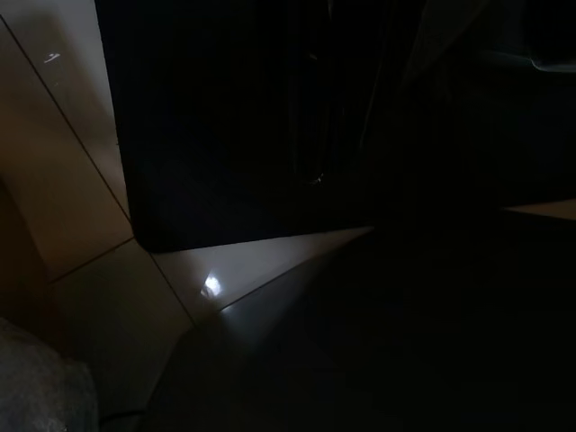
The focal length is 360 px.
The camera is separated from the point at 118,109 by 50.9 centimetres.
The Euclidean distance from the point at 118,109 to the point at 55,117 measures 9.1 centimetres.
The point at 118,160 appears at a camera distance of 52.3 centimetres.
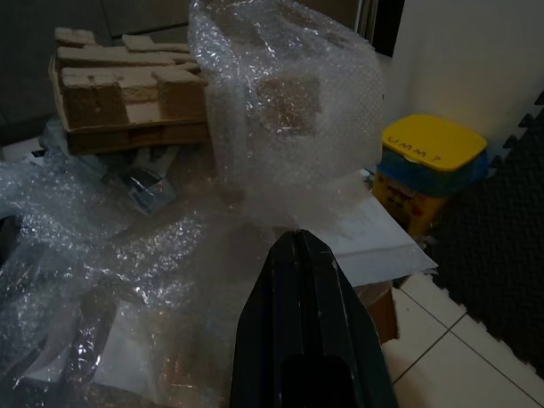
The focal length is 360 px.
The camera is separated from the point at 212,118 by 38.6 centimetres.
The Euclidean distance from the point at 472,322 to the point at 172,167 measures 78.5 centimetres.
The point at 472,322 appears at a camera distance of 83.5 centimetres.
